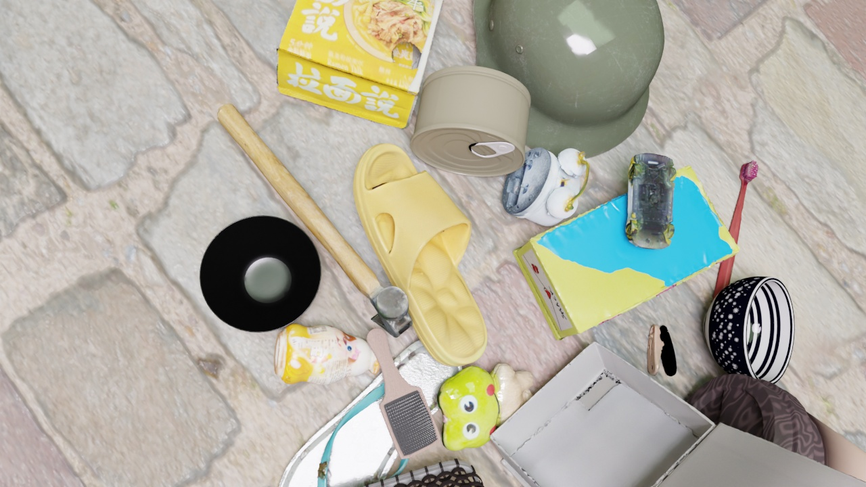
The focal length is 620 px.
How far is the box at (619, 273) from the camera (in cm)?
71.1
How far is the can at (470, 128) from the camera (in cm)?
69.4
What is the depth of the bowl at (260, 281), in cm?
67.2
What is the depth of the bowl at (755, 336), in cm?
70.3
